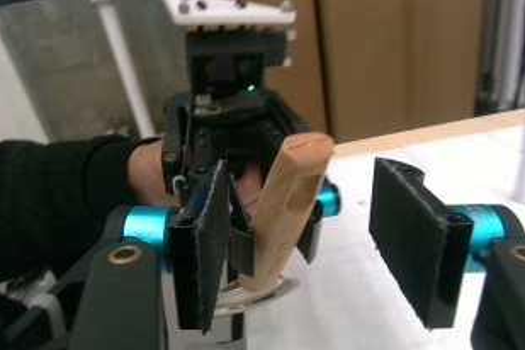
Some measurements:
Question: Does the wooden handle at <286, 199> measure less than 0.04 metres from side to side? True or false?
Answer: True

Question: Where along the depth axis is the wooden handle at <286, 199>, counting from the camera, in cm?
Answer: 11.6

